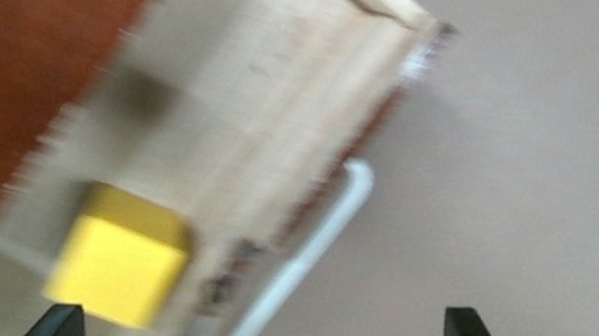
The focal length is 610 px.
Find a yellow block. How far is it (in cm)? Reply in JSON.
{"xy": [125, 257], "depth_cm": 30.2}
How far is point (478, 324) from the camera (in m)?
0.139
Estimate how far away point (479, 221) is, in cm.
52.4
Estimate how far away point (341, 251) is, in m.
0.510
